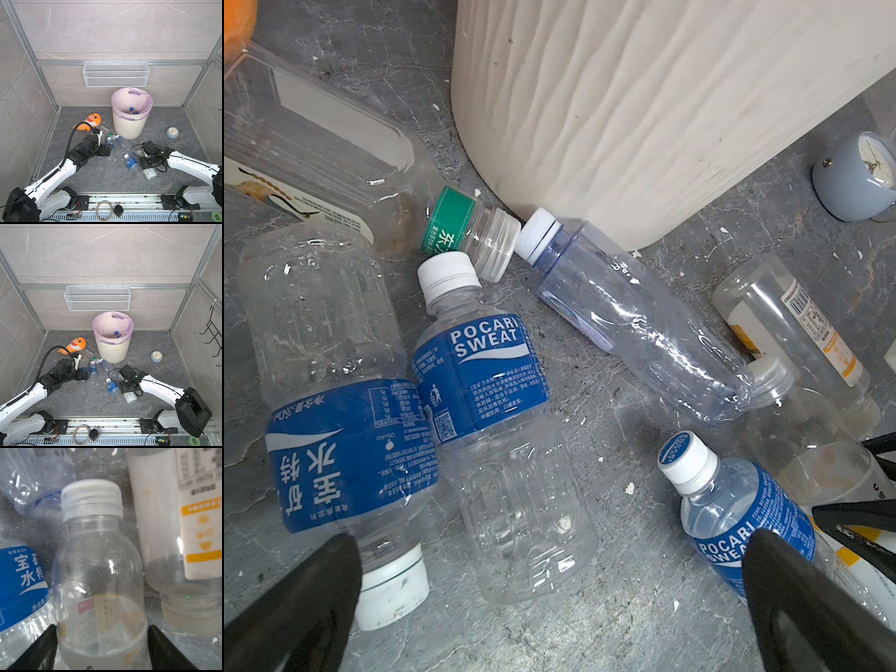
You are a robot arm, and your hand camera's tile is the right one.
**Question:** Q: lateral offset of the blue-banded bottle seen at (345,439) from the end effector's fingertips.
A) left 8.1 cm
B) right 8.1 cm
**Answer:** A

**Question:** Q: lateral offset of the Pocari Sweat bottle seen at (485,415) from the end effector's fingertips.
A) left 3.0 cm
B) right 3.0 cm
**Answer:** A

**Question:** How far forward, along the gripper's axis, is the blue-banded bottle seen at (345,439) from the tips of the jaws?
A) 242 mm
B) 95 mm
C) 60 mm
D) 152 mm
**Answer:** C

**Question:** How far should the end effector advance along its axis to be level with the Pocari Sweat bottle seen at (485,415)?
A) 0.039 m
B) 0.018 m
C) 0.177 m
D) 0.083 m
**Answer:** D

